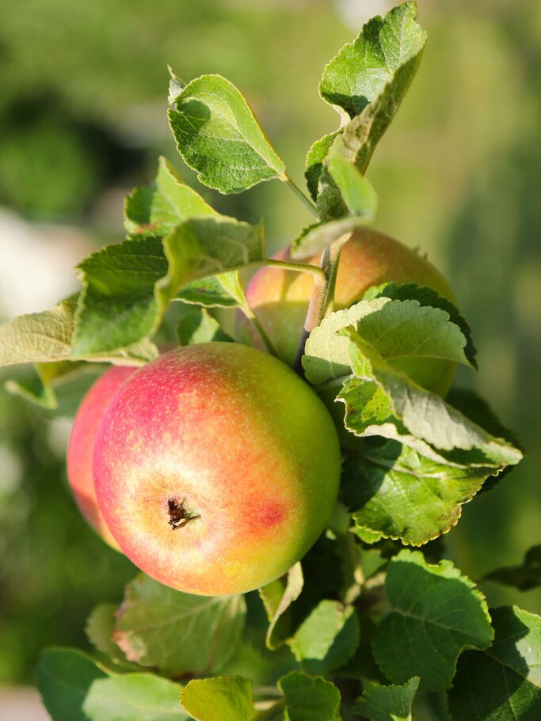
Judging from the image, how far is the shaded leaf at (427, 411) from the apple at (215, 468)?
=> 70 millimetres
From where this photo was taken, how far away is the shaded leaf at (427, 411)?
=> 297 millimetres
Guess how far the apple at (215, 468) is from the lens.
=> 330 millimetres
